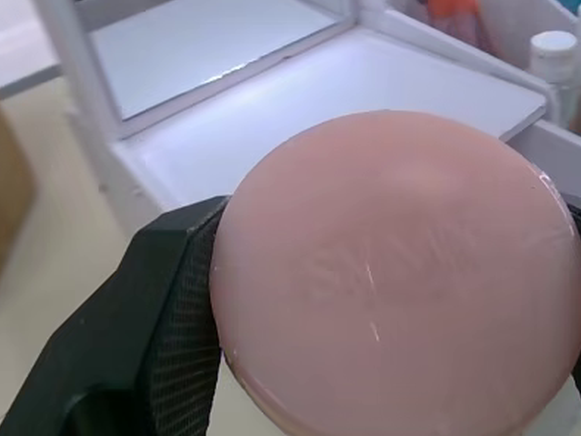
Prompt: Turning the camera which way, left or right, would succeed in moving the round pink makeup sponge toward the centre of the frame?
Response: Right

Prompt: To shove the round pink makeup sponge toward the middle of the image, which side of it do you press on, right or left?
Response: Right

